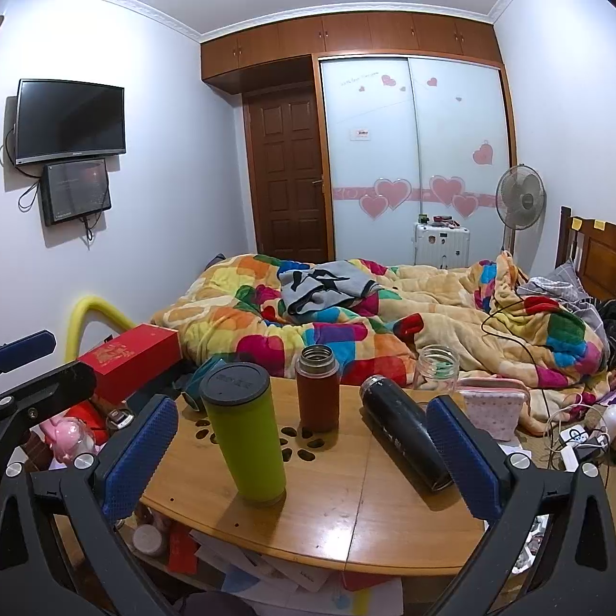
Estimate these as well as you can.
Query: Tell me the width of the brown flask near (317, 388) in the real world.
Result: 5.8cm
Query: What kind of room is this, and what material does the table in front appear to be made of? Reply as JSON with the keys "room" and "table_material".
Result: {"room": "bedroom", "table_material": "wood"}
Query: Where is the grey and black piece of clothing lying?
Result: It is lying on top of the colourful blanket on the bed.
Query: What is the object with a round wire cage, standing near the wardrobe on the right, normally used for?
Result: It is a fan, used for blowing air to cool people or a room.
